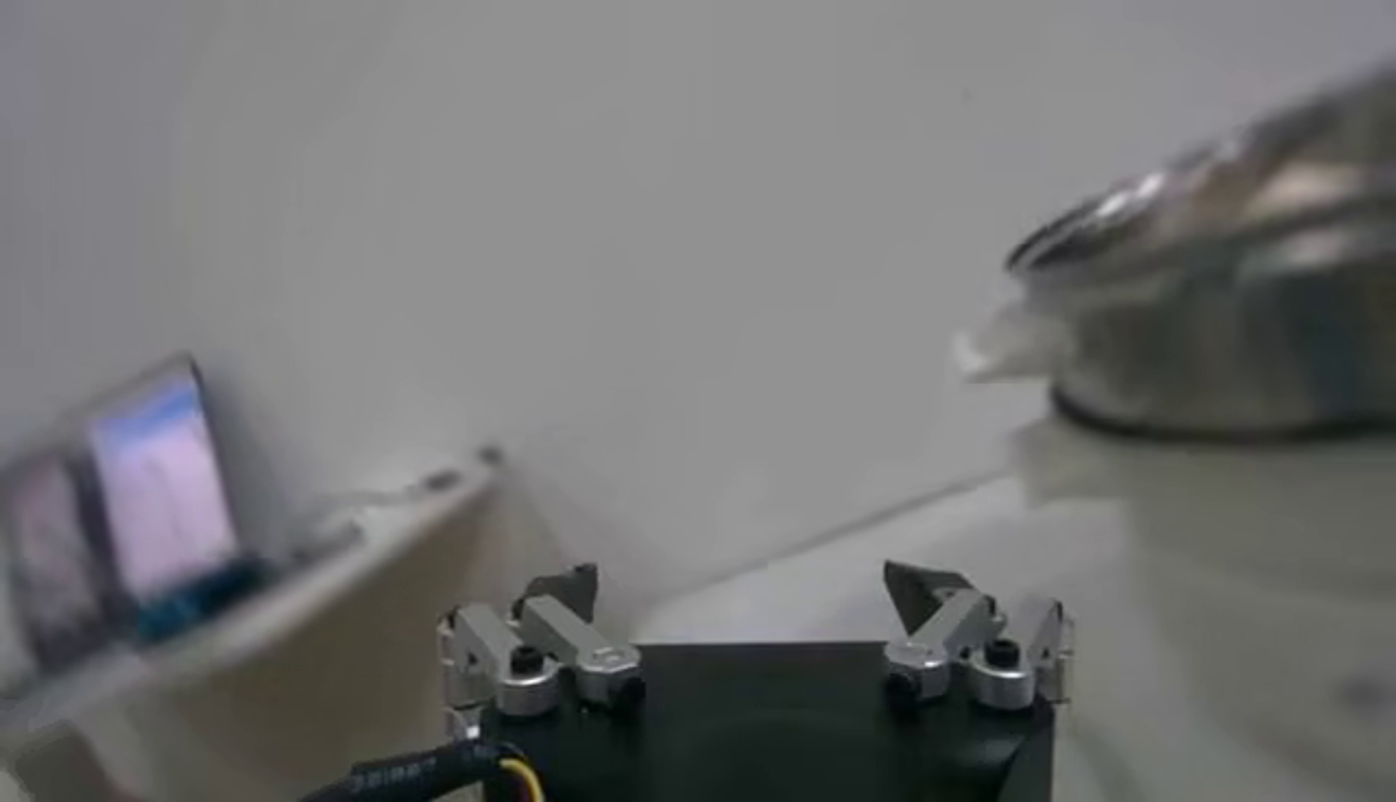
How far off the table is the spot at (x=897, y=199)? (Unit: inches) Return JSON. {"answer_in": 10.6}
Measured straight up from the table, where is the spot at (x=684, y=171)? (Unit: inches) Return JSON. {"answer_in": 14.8}
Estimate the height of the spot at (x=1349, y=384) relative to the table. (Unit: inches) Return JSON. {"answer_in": 6.6}
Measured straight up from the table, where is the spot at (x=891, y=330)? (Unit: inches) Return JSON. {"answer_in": 6.5}
